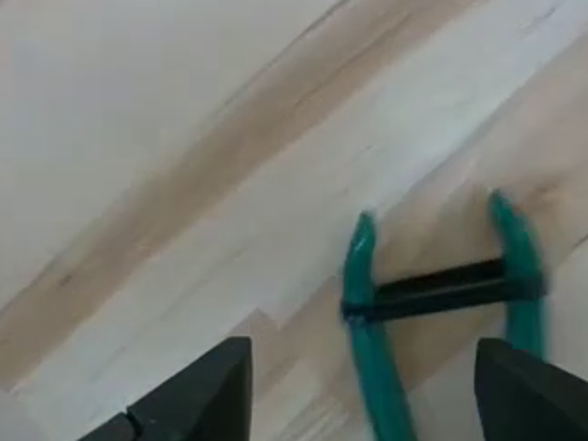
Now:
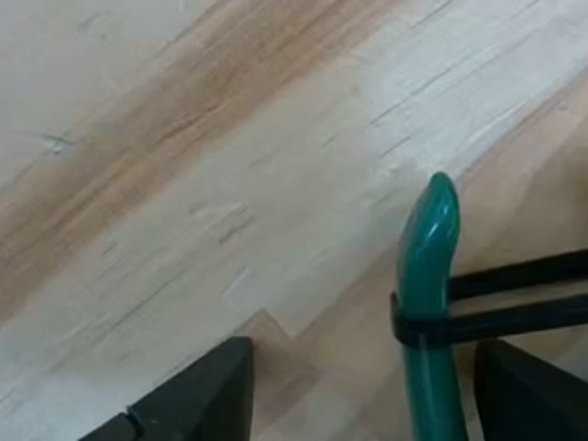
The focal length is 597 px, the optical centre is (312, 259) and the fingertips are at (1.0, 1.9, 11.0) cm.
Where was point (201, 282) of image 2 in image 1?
[215, 290]
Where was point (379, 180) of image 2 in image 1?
[334, 215]
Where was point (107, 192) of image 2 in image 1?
[152, 231]
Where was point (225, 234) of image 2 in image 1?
[230, 256]
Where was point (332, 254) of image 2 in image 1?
[304, 267]
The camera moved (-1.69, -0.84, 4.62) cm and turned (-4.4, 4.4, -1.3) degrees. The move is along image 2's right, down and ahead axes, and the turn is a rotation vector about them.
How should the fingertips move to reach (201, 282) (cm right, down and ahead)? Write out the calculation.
In image 1: (215, 290)
Lens distortion: small
Corrected for the turn = (215, 290) rotated by (4.4, -4.4, 1.3) degrees = (167, 241)
Shift in y = 241 - 282 = -41 px
Pixels from centre = 241 - 259 = -18 px
Depth = (focal length * move down - pixels from centre * move ahead) / shift = (597 * (-0.84) - (-18) * 4.62) / (-41) = (-501.48 - (-83.16)) / (-41) = -418.32 / (-41) = 10.2 cm
Right of the camera = (x - centre x) * depth / focal length = (201 - 312) * 10.2 / 597 = -1.9 cm
Down from the camera = (y - centre y) * depth / focal length = (282 - 259) * 10.2 / 597 = 0.4 cm
From the fingertips = (right, down, depth) - fingertips = (-1.9, 0.4, 10.2) - (1.0, 1.9, 11.0) = (-2.9, -1.5, -0.8) cm
Is that point where the fingertips would close? maybe
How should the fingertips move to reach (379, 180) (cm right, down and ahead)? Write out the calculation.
In image 1: (334, 215)
Lens distortion: small
Corrected for the turn = (334, 215) rotated by (4.4, -4.4, 1.3) degrees = (290, 169)
Shift in x = 290 - 379 = -89 px
Pixels from centre = 290 - 312 = -22 px
Depth = (focal length * move right - pixels from centre * move ahead) / shift = (597 * (-1.69) - (-22) * 4.62) / (-89) = (-1008.93 - (-101.64)) / (-89) = -907.29 / (-89) = 10.2 cm
Right of the camera = (x - centre x) * depth / focal length = (379 - 312) * 10.2 / 597 = 1.1 cm
Down from the camera = (y - centre y) * depth / focal length = (180 - 259) * 10.2 / 597 = -1.3 cm
From the fingertips = (right, down, depth) - fingertips = (1.1, -1.3, 10.2) - (1.0, 1.9, 11.0) = (0.1, -3.2, -0.8) cm
Is that point where the fingertips would close? no
